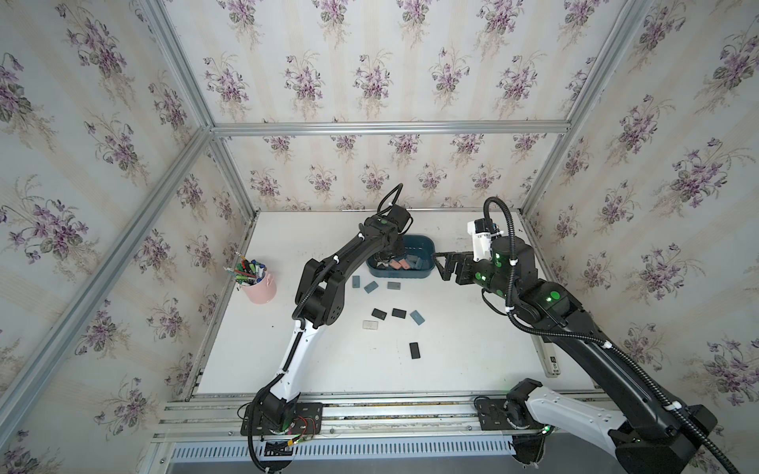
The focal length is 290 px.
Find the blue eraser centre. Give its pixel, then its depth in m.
(419, 320), 0.911 m
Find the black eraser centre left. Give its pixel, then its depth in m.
(377, 313), 0.927 m
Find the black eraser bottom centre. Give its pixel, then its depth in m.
(414, 350), 0.851 m
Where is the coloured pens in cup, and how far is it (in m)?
(247, 273), 0.906 m
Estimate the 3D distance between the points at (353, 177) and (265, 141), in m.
0.335
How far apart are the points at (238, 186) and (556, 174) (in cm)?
119.9
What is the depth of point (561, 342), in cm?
47.2
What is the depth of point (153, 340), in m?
0.734
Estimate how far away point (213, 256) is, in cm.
99.3
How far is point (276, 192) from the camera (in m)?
1.175
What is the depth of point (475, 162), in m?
1.111
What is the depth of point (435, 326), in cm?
90.1
